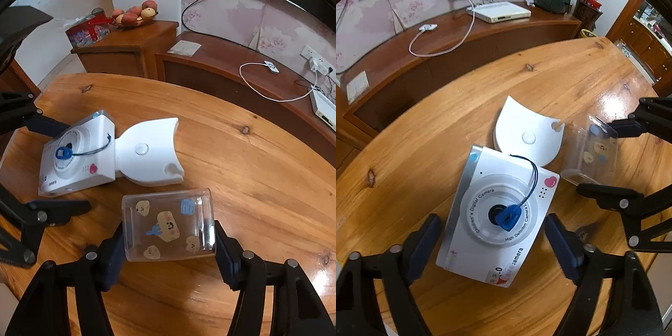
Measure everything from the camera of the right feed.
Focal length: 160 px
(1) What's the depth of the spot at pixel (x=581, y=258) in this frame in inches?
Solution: 2.5
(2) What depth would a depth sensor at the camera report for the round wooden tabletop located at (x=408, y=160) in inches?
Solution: 4.6
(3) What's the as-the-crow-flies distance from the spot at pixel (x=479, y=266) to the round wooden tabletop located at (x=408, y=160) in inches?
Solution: 3.9
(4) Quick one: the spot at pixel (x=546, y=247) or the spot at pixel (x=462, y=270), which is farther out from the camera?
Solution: spot at pixel (x=546, y=247)
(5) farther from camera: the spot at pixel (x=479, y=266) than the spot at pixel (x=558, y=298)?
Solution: No
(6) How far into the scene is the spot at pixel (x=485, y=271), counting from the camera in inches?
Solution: 3.5
